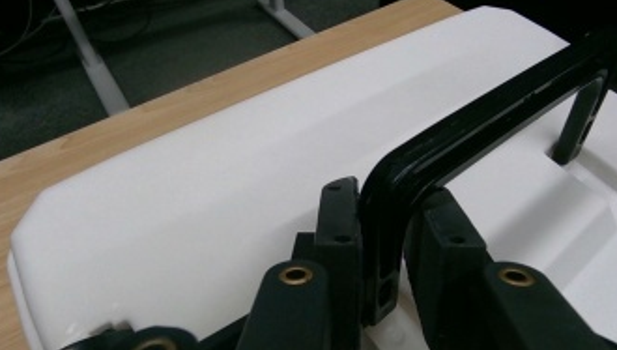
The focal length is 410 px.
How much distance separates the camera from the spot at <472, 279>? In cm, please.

7.2

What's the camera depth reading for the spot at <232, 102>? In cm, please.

40.4

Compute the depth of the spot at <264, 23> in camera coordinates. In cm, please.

169.0

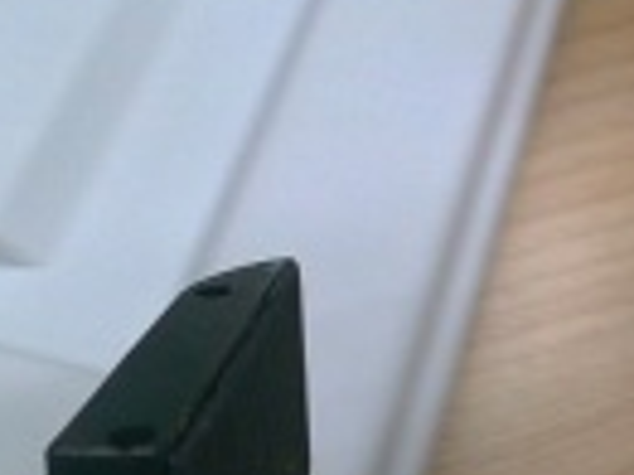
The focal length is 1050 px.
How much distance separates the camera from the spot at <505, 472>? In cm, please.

16.9

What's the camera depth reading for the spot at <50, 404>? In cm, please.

14.9

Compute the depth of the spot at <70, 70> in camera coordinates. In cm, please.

17.7

